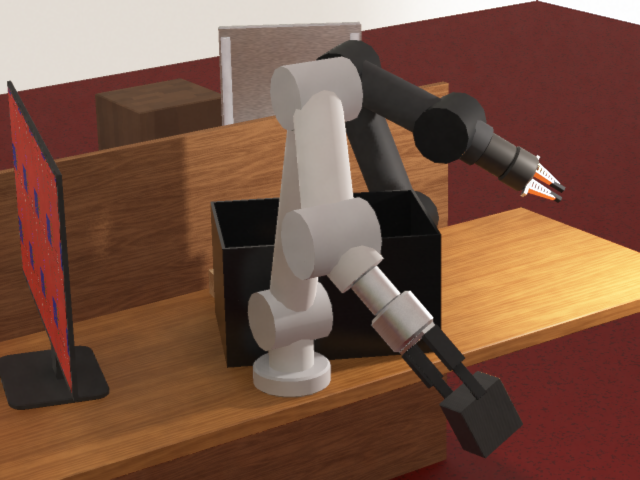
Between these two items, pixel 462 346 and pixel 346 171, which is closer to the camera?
pixel 346 171

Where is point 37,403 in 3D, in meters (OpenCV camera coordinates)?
(-0.469, 0.271, 2.834)

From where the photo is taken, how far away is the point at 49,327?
9.348 feet

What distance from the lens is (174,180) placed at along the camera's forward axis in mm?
3552

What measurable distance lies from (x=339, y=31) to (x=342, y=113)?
245.7 centimetres

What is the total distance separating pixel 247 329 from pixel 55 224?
0.487 meters

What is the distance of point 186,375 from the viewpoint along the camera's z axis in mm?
2950

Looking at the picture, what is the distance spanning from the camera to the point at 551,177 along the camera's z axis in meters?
3.235

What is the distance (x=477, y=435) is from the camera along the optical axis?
237.8 cm

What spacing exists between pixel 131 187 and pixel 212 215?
1.437ft

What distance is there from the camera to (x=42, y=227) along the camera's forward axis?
277.6cm

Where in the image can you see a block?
(481, 416)

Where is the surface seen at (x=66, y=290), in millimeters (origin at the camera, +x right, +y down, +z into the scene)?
(-384, 76, 2585)

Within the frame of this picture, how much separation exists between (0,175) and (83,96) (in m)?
4.335

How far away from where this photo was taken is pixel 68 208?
3426 mm

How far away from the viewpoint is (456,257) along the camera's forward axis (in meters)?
3.473

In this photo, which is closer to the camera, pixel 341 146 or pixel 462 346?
pixel 341 146

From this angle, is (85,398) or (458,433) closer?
(458,433)
